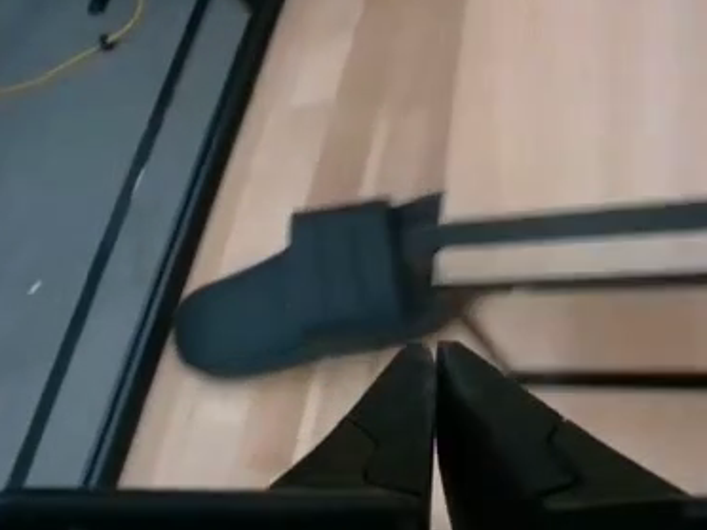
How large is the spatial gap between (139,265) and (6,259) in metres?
0.721

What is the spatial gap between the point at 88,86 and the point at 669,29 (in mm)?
2759

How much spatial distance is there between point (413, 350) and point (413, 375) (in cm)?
1.2

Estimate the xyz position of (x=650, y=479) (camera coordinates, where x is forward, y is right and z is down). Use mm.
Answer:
(61, 30, 22)

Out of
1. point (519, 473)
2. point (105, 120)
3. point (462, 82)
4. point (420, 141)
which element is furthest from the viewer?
point (105, 120)

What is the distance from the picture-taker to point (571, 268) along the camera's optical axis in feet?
0.741

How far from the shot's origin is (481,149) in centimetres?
26.8

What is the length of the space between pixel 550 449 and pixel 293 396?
14.95 inches

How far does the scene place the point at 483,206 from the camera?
25.3cm

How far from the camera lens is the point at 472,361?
95 mm

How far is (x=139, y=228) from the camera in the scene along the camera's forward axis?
2068mm

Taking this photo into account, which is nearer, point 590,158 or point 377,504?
point 377,504

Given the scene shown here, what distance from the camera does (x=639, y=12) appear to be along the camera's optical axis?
26.5 centimetres

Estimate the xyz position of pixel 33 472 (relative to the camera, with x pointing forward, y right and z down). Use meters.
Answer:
(1.826, -0.949, 0.615)

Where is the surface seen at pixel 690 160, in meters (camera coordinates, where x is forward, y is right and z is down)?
(0.223, 0.124, -0.039)

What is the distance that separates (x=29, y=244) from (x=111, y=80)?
2.488ft

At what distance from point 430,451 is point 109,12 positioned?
320.7 cm

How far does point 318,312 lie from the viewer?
0.391 metres

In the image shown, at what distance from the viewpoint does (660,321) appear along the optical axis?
0.344 metres

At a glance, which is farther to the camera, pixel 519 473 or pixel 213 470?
pixel 213 470

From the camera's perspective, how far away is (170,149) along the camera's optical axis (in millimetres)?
2182

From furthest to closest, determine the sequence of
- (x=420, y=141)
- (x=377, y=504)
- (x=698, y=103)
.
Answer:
(x=420, y=141), (x=698, y=103), (x=377, y=504)

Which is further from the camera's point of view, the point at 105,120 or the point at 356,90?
the point at 105,120
